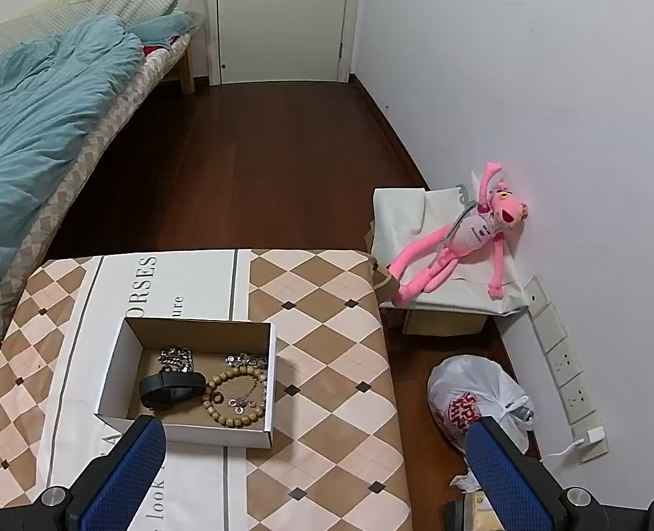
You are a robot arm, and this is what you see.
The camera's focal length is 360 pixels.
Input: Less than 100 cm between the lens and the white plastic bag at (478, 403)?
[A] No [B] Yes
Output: B
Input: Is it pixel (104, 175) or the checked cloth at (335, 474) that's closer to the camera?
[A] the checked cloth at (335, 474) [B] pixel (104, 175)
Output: A
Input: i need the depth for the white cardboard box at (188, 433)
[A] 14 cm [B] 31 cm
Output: B
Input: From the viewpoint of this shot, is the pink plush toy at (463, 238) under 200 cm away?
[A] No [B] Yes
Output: B
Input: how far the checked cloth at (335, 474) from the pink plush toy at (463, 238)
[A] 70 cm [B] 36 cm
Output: A
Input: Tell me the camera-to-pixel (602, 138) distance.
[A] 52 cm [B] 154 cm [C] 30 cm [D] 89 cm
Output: A
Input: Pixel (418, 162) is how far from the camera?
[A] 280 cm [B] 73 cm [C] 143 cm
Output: C
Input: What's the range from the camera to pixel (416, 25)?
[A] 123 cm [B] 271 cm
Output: A
